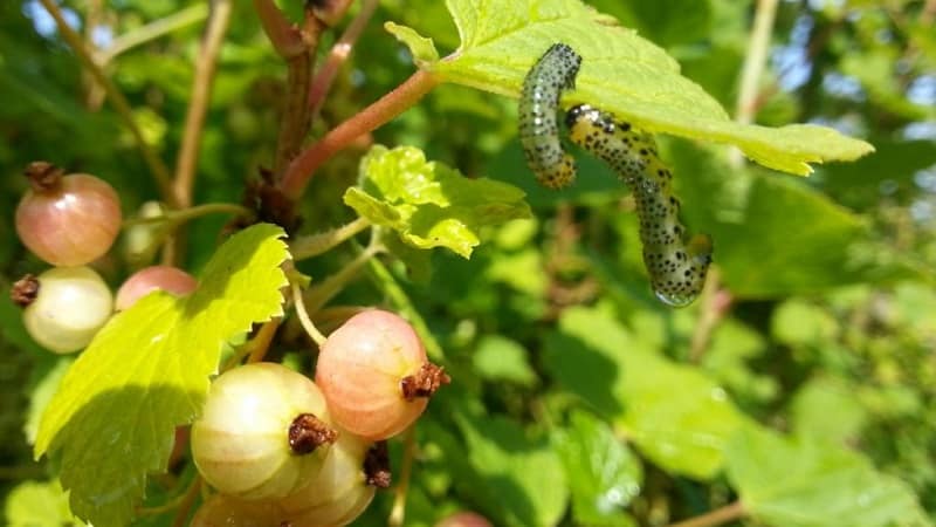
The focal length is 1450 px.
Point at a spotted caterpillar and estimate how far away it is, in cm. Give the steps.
Pixel: (652, 203)
Edges: (586, 104), (696, 294)
Span in pixels = sqrt((696 - 586)**2 + (294 - 104)**2) = 220 px
Real span ~ 1.8 cm
Depth = focal length * real span / span in pixels = 1450 * 1.8 / 220 = 11.9 cm
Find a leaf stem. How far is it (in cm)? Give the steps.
Pixel: (352, 130)
Edges: (282, 179), (433, 77)
Span in pixels = sqrt((433 - 282)**2 + (179 - 77)**2) = 182 px
Real span ~ 1.4 cm
Depth = focal length * real span / span in pixels = 1450 * 1.4 / 182 = 11.2 cm
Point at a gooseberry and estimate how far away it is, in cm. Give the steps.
Pixel: (261, 432)
Edges: (201, 474), (319, 391)
Span in pixels = sqrt((319 - 201)**2 + (474 - 391)**2) = 144 px
Real span ~ 1.0 cm
Depth = focal length * real span / span in pixels = 1450 * 1.0 / 144 = 10.1 cm
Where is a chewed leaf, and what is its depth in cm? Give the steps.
Pixel: (431, 199)
Edges: (349, 190), (527, 216)
Span in pixels = sqrt((527 - 349)**2 + (216 - 190)**2) = 180 px
Real span ~ 1.5 cm
Depth = focal length * real span / span in pixels = 1450 * 1.5 / 180 = 12.1 cm
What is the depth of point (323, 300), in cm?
12.1
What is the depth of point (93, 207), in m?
0.12
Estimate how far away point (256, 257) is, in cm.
11.0
